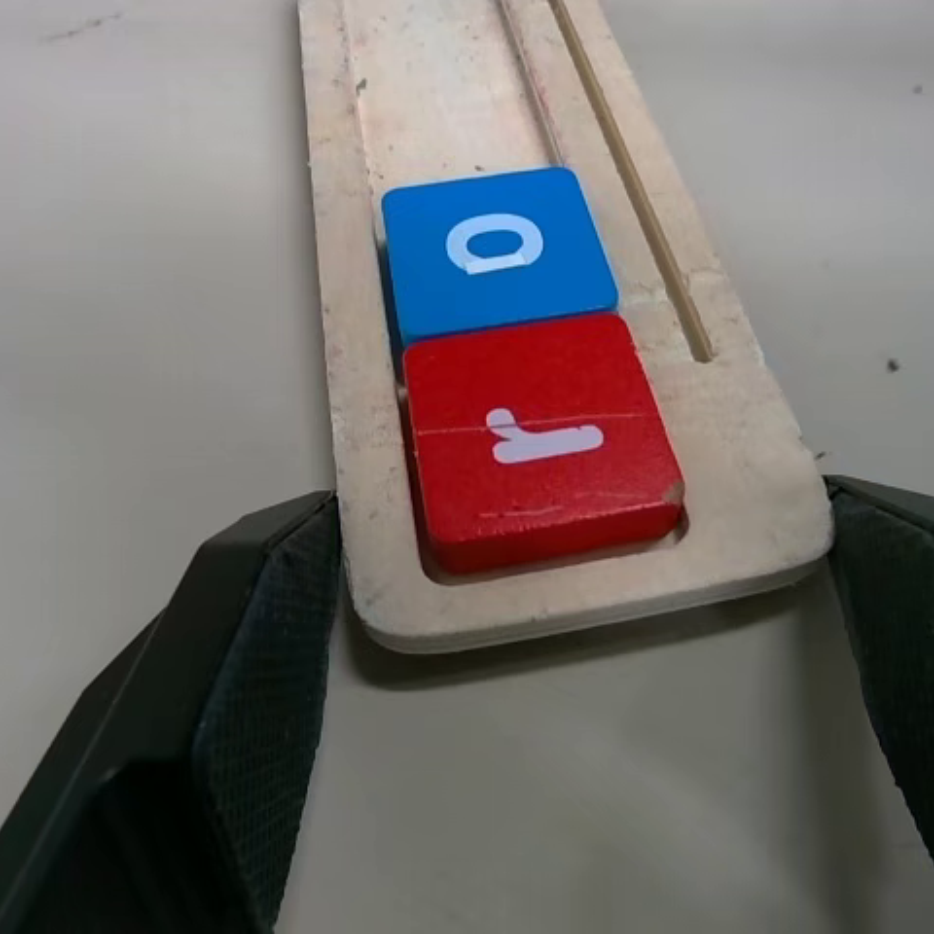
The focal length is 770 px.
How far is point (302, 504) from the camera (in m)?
0.093
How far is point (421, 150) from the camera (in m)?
0.140
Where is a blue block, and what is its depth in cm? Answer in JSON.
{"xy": [489, 251], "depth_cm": 11.3}
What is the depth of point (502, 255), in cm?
11.2
